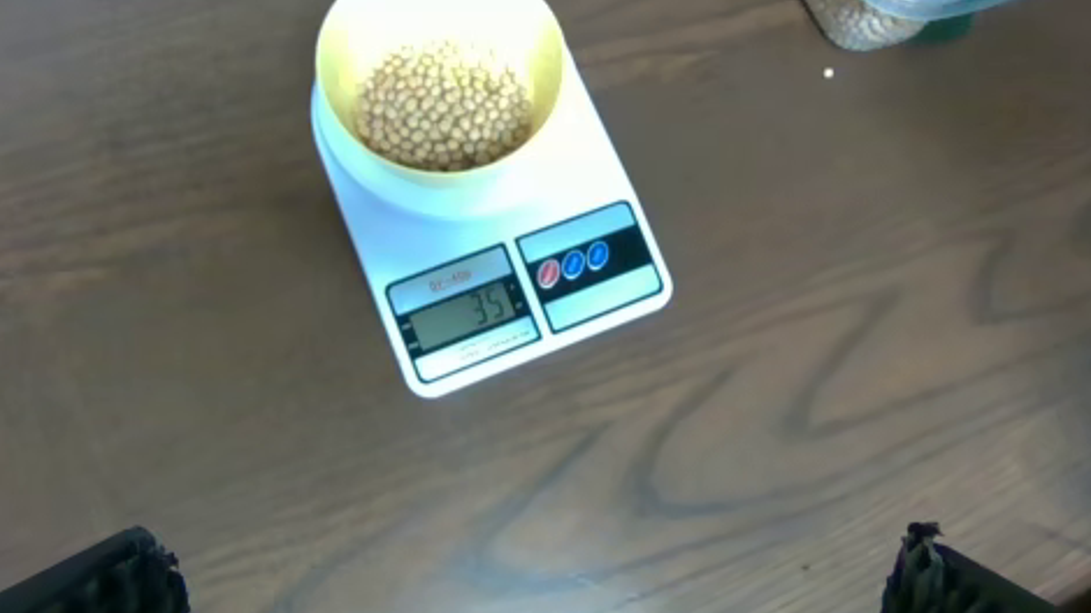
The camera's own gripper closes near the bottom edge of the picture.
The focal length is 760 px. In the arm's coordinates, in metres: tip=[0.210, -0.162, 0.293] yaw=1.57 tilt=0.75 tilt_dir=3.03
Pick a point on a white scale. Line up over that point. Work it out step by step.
White scale: at (500, 284)
Where the gripper would land: (472, 554)
Offset right in the image: about 0.009 m
Offset up in the image: about 0.136 m
Image right, in the arm's axes = (cos(yaw), sin(yaw)) = (cos(1.57), sin(1.57)) = (0.001, 1.000)
Image up, in the arm's axes = (-sin(yaw), cos(yaw)) = (-1.000, 0.001)
Move = offset right * image right + offset up * image up = 0.009 * (0.001, 1.000) + 0.136 * (-1.000, 0.001) = (-0.136, 0.009) m
Goal = tip + move = (0.210, -0.162) + (-0.136, 0.009) = (0.074, -0.153) m
Distance to move = sqrt((-0.136)^2 + 0.009^2) = 0.136 m
Already lined up (within 0.02 m)? 0.136 >= 0.02, so no
